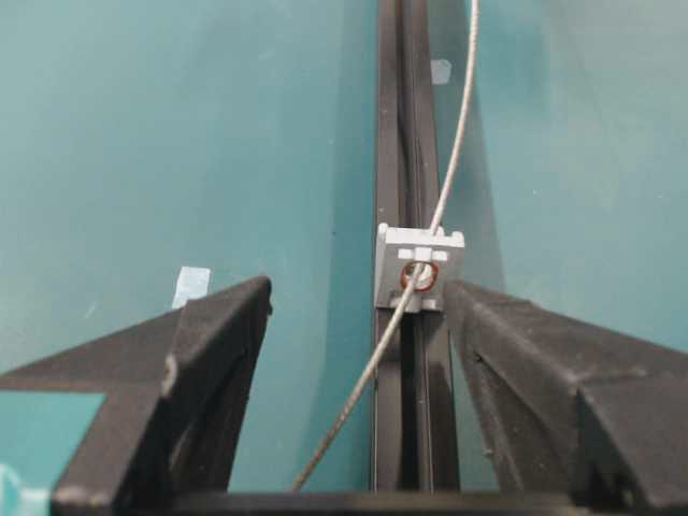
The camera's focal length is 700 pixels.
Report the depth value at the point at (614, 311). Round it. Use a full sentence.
The point at (614, 311) appears at a camera distance of 24 centimeters.
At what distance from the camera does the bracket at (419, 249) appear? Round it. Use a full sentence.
Relative to the camera, the bracket at (419, 249) sits at a depth of 17 centimeters.
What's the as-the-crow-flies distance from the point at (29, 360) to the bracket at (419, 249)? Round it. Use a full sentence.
A straight line from the point at (29, 360) to the bracket at (419, 249) would be 13 centimeters long.
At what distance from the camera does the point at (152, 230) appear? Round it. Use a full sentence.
The estimated depth of the point at (152, 230) from the camera is 25 centimeters.
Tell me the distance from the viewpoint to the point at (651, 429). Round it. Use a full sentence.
Along the camera's viewing axis, the point at (651, 429) is 7 centimeters out.
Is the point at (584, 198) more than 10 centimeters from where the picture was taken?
yes
